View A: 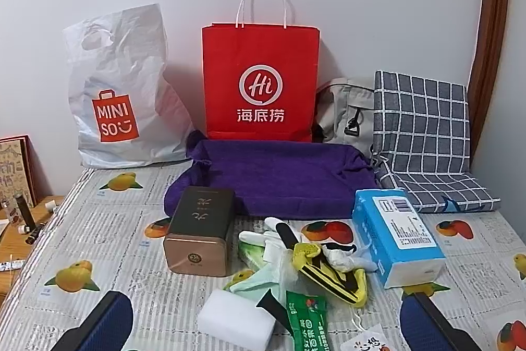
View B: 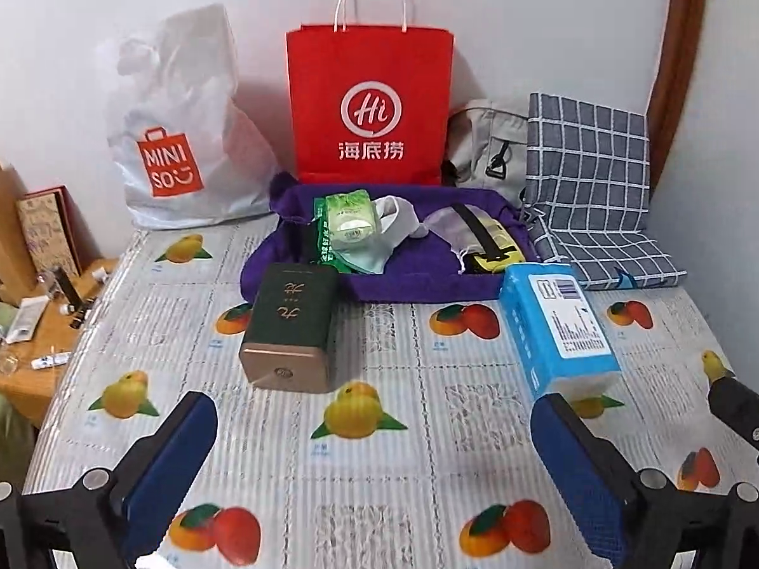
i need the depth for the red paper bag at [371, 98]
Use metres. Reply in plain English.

Roughly 0.499 metres.

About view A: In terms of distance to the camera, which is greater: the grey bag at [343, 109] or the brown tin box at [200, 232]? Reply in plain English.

It would be the grey bag.

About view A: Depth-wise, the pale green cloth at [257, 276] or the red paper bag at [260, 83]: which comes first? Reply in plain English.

The pale green cloth is nearer the lens.

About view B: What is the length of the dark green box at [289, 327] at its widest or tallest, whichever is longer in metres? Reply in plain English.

It's about 0.132 metres long.

